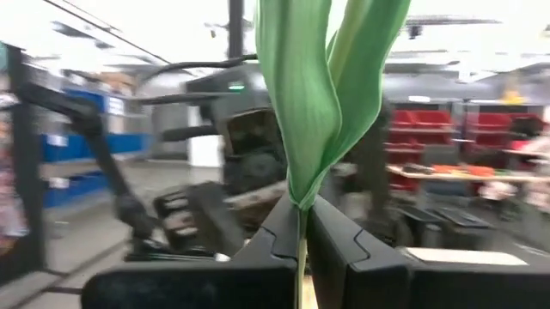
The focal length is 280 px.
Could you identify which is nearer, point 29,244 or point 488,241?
point 488,241

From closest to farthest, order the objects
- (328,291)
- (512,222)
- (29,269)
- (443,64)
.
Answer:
(328,291) → (29,269) → (512,222) → (443,64)

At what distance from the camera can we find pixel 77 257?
8.142 feet

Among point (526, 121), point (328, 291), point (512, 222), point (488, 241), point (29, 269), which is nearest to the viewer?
point (328, 291)

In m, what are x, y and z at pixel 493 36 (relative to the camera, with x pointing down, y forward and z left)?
(-1.751, 4.021, -3.180)

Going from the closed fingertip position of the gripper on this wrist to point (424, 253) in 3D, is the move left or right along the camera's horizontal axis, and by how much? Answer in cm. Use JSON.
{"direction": "right", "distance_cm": 39.3}

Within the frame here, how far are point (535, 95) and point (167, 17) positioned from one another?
17.990 feet

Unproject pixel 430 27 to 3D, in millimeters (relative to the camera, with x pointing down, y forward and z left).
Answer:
(-1930, 4111, -2311)

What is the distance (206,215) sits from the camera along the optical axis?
208mm

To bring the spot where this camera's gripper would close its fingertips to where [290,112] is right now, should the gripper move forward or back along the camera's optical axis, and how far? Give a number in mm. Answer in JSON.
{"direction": "back", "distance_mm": 24}

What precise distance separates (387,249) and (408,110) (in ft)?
15.214

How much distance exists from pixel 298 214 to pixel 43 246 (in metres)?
3.134

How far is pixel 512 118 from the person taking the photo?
3.878 metres

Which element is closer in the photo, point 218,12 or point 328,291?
point 328,291

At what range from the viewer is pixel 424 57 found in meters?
4.262

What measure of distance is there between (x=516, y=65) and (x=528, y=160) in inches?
71.00

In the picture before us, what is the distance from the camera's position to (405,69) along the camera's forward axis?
437.2 centimetres

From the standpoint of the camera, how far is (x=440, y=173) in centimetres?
278.2

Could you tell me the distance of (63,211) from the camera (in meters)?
3.110

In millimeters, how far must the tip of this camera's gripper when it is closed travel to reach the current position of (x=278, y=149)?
148

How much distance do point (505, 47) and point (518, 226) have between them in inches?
103.27

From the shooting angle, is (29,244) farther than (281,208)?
Yes

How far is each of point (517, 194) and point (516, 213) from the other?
238 millimetres

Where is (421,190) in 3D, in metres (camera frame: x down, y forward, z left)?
(0.404, 3.183, -1.672)

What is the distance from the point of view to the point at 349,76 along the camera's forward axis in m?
0.087

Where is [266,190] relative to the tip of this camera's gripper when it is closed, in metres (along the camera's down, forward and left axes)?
(0.012, 0.135, 0.019)

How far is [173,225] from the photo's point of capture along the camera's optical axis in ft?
0.783
